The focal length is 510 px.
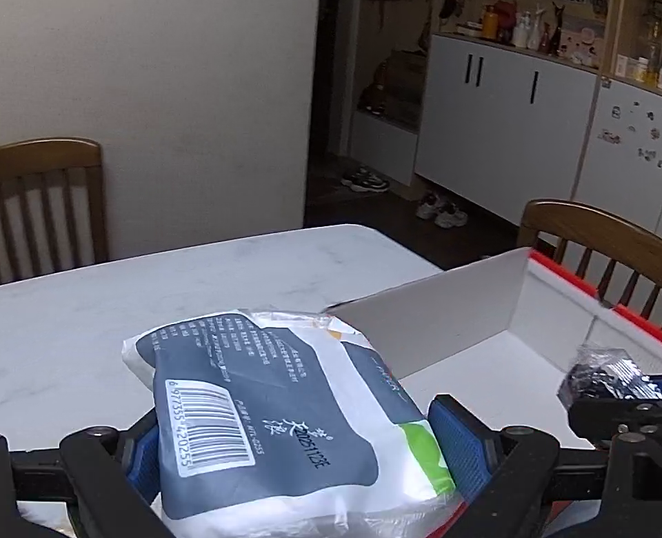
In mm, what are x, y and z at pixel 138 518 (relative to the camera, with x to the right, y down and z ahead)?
(-28, 37, 66)

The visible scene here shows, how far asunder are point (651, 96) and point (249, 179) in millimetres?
1483

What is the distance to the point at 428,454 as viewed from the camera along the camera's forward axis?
0.122m

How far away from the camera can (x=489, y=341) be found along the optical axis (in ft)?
1.765

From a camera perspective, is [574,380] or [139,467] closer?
[139,467]

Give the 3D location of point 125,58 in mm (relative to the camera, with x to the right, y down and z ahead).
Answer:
(-468, -487, 1049)

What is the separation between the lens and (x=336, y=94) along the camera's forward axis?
123.86 inches

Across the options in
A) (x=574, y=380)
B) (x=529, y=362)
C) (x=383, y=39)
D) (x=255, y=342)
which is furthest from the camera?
(x=383, y=39)

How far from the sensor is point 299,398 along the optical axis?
0.422 ft

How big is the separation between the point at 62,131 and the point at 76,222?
0.224 meters

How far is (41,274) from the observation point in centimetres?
110.0

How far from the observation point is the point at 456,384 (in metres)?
0.470

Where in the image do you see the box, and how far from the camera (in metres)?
(452, 323), 0.485 metres

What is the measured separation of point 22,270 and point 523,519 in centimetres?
126.6

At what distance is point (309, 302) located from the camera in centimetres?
57.8

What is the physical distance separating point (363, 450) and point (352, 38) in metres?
3.167

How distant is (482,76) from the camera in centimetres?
223.5

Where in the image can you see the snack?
[600,372]
